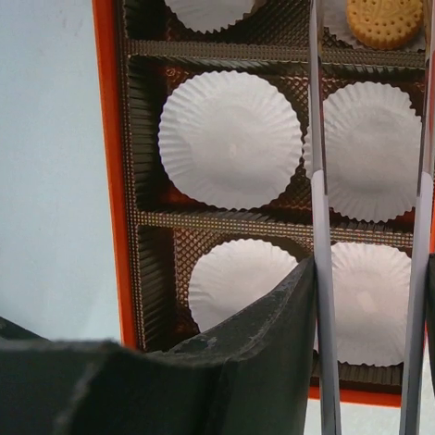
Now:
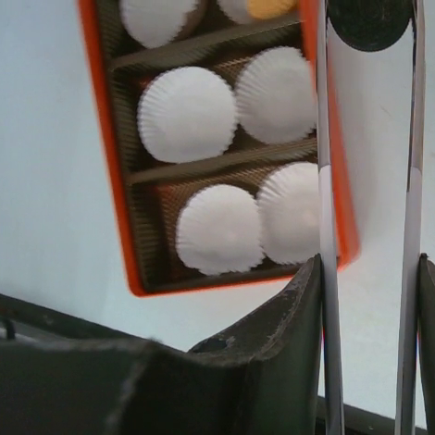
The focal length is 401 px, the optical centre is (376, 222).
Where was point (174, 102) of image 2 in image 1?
[211, 109]
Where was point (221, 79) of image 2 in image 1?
[284, 99]
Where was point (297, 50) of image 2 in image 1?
[403, 93]
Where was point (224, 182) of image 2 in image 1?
[266, 239]
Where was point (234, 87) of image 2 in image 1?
[301, 115]
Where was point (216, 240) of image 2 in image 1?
[238, 296]
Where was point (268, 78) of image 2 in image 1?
[354, 118]
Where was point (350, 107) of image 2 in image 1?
out of view
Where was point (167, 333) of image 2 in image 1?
hidden
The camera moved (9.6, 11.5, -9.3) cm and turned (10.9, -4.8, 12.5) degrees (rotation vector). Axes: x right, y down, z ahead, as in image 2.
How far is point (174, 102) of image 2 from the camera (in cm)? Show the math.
Same point in image 1: (211, 109)
Lens distortion: small
Without the rotation = (211, 109) rotated by (-10.9, 4.8, -12.5) degrees = (241, 222)
Parallax in y = 222 - 102 = 120 px
Pixels from centre = 222 - 222 = 0 px
Depth = (focal length × move down - pixels from centre × move ahead) / parallax = (401 × 11.5 - 0 × (-9.3)) / 120 = (4611.5 - 0) / 120 = 4611.5 / 120 = 38.4 cm
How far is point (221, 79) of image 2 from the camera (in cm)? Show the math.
Same point in image 1: (284, 99)
Lens distortion: small
Without the rotation = (284, 99) rotated by (-10.9, 4.8, -12.5) degrees = (306, 197)
Parallax in y = 197 - 79 = 118 px
Pixels from centre = 197 - 222 = -25 px
Depth = (focal length × move down - pixels from centre × move ahead) / parallax = (401 × 11.5 - (-25) × (-9.3)) / 118 = (4611.5 - 232.5) / 118 = 4379 / 118 = 37.1 cm
